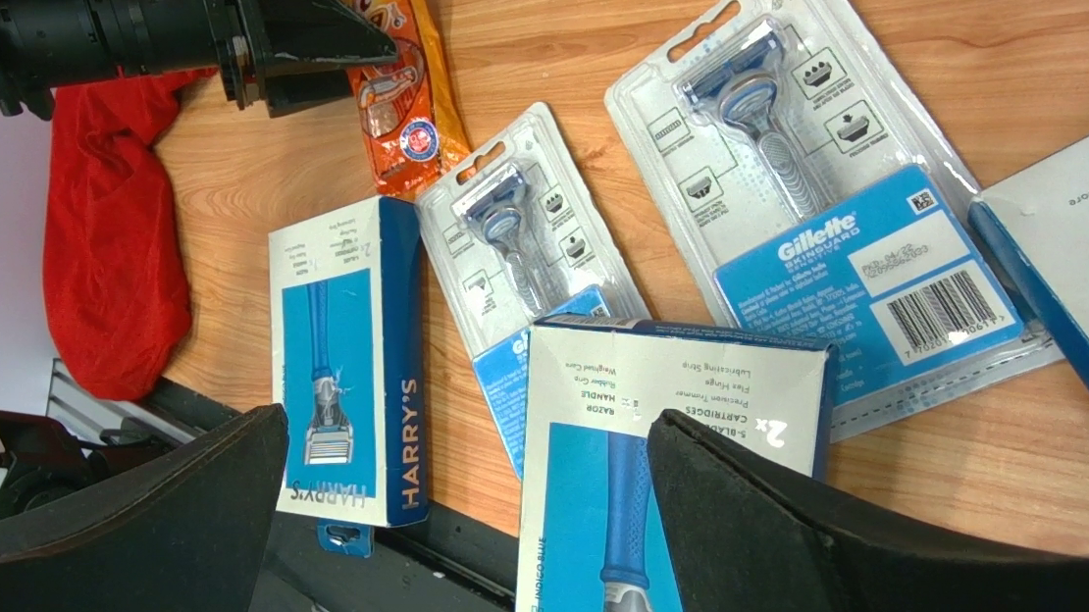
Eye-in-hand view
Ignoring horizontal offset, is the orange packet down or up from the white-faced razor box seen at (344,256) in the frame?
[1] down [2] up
2
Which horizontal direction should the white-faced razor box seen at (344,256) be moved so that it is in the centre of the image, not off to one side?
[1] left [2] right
2
